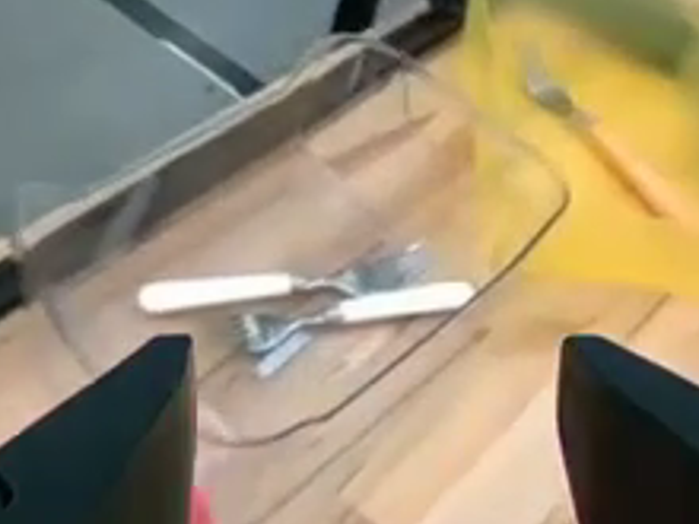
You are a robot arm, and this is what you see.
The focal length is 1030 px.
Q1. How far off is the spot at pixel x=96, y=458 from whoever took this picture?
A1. 7.5 cm

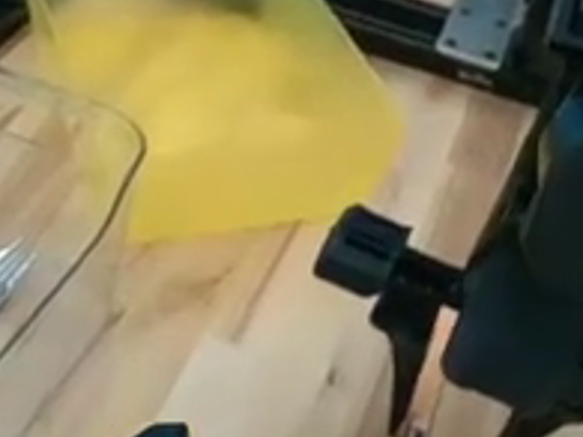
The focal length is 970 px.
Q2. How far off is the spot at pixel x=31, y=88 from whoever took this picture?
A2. 65.1 cm

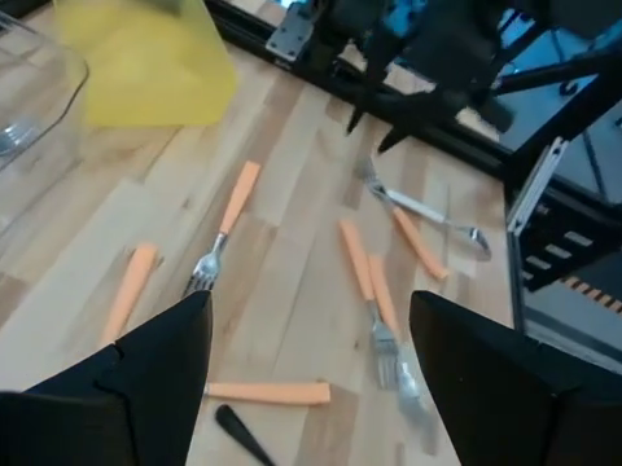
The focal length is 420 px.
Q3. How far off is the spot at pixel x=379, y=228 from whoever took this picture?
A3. 54.2 cm

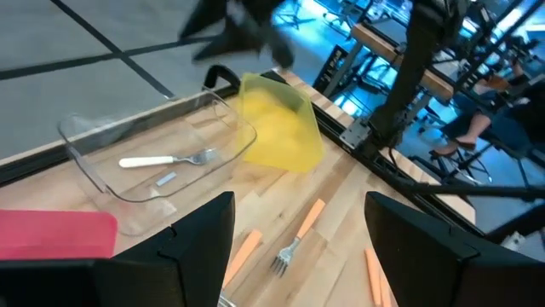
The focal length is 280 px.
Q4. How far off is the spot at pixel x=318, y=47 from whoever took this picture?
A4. 376.5 cm

